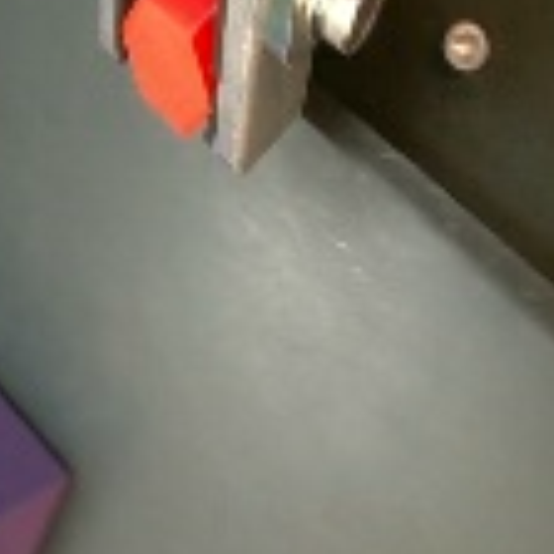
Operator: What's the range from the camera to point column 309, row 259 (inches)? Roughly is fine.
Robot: 9 inches
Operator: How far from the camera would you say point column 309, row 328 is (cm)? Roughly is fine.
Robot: 23 centimetres
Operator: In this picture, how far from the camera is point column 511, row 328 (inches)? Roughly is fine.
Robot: 9 inches
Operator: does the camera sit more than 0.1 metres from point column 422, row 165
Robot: yep
